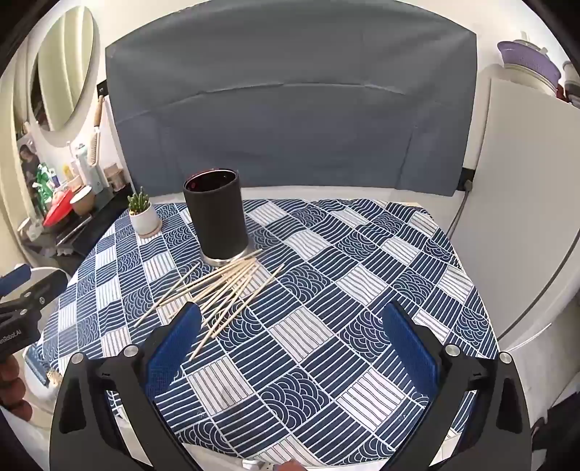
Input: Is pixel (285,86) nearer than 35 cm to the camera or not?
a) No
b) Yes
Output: a) No
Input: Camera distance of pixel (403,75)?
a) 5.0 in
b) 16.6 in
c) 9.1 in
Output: b) 16.6 in
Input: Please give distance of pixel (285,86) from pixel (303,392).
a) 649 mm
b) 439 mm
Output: a) 649 mm
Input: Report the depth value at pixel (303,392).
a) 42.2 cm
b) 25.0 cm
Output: b) 25.0 cm
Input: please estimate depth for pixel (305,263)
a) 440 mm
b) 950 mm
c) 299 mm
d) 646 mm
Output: a) 440 mm
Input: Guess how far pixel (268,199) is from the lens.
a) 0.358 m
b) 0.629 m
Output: b) 0.629 m
